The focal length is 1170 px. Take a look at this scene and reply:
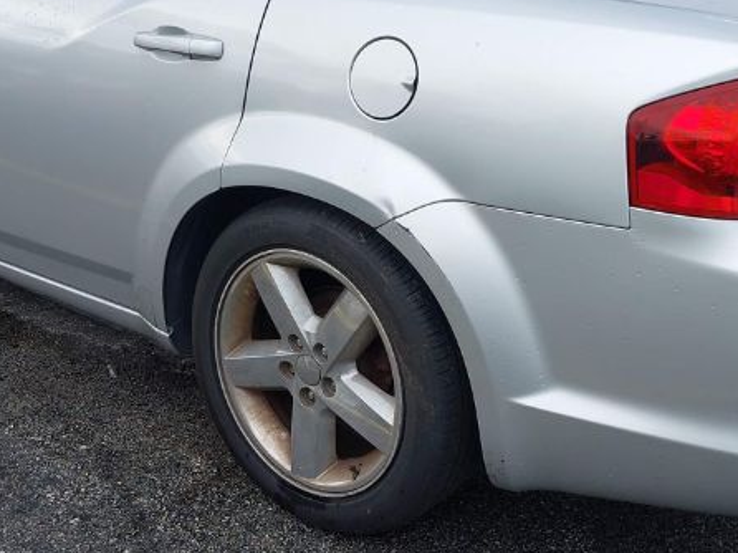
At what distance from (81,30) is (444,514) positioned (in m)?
1.41

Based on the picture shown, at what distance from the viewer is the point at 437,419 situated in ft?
7.52

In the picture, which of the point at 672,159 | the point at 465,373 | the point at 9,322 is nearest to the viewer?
the point at 672,159

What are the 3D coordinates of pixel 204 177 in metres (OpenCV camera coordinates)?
(-0.35, -0.21, 2.50)

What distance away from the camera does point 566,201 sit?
2000mm

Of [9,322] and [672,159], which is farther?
[9,322]

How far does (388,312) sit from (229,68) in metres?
0.64

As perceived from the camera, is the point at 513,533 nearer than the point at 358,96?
No

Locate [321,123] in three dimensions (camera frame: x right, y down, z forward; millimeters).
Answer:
(-93, -302, 2292)

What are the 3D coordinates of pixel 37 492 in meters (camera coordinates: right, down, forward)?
(-0.78, 0.50, 2.80)

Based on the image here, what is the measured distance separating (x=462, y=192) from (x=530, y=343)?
0.98 ft

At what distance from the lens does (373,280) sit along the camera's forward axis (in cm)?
227

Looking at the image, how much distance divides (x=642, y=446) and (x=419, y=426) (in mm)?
450

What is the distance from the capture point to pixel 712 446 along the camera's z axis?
2.02 m

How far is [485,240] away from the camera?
6.90 feet

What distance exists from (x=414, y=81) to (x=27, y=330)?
76.8 inches

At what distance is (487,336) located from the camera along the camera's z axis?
215 cm

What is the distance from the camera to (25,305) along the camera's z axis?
12.6 ft

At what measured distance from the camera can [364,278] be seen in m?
2.29

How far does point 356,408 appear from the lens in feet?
7.97

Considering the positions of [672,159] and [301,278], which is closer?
[672,159]

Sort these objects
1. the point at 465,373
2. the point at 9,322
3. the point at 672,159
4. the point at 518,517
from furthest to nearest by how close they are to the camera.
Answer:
the point at 9,322
the point at 518,517
the point at 465,373
the point at 672,159

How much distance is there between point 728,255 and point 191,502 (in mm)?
1433
